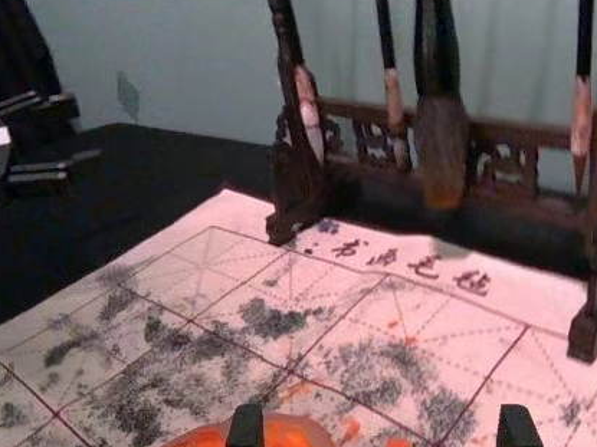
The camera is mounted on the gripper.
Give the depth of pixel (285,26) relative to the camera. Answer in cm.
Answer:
39.4 centimetres.
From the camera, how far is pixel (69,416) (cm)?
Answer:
33.8 centimetres.
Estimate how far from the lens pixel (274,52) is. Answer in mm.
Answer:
601 millimetres.
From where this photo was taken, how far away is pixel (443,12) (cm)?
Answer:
28.8 centimetres.
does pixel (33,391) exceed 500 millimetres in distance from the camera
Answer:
Nope.
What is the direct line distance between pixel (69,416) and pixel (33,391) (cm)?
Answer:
4.4 centimetres.
